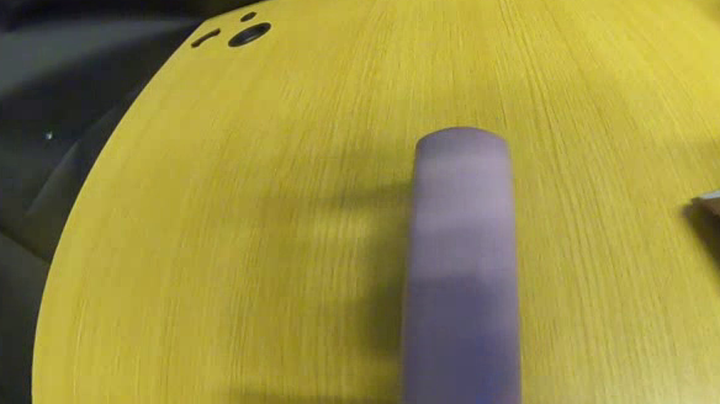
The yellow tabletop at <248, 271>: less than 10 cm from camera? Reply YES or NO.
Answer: NO
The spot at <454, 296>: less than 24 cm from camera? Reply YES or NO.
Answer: YES
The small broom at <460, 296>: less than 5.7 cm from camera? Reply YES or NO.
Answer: NO
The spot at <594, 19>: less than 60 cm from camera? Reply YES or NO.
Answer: YES
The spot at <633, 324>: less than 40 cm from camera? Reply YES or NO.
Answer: YES
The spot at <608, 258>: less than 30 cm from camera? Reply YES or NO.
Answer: YES
